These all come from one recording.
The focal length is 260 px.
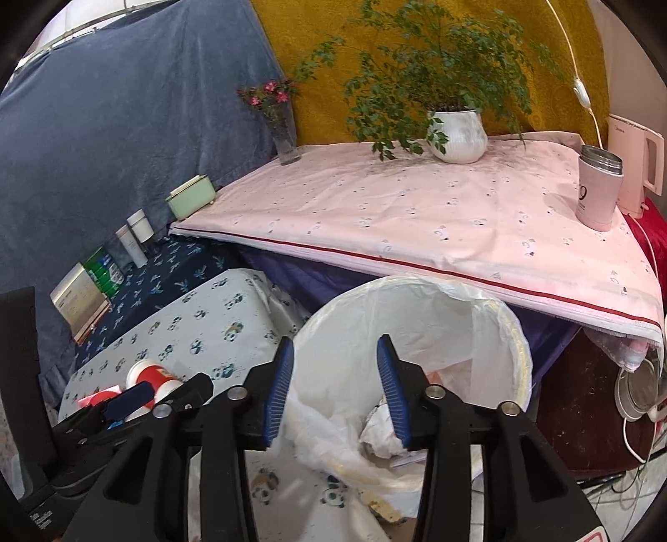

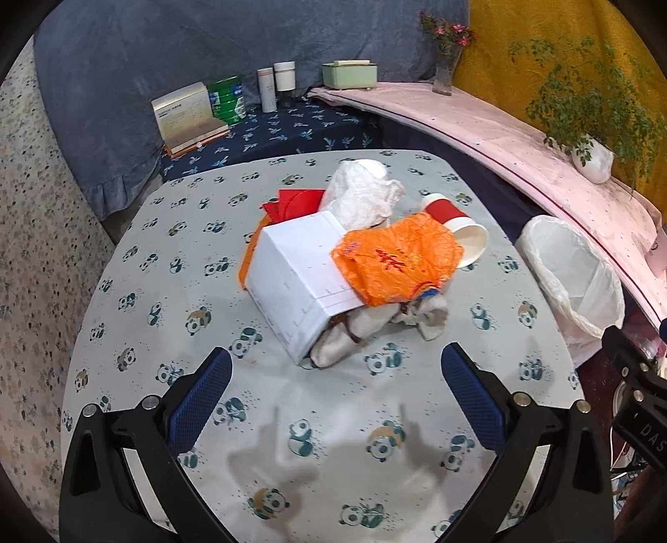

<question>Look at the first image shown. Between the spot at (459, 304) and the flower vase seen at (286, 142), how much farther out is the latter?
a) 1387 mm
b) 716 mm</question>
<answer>b) 716 mm</answer>
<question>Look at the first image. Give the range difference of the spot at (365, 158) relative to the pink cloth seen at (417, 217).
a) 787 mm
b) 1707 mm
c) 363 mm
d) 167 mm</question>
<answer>c) 363 mm</answer>
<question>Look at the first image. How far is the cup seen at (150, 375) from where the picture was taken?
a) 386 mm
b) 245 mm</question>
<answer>b) 245 mm</answer>
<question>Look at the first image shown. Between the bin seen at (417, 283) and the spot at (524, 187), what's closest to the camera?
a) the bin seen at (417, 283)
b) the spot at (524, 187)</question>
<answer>a) the bin seen at (417, 283)</answer>
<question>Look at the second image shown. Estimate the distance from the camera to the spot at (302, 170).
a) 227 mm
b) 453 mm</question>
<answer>b) 453 mm</answer>
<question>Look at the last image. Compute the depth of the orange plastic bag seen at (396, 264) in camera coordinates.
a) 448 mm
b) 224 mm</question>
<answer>b) 224 mm</answer>
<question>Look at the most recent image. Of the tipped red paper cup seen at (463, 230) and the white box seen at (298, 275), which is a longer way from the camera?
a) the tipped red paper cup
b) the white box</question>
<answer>a) the tipped red paper cup</answer>
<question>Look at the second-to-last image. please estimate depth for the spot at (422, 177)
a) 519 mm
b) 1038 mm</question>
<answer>a) 519 mm</answer>
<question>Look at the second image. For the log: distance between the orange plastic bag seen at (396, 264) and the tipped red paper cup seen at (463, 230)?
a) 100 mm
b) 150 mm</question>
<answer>a) 100 mm</answer>
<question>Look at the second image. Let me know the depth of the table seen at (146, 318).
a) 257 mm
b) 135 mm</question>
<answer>a) 257 mm</answer>
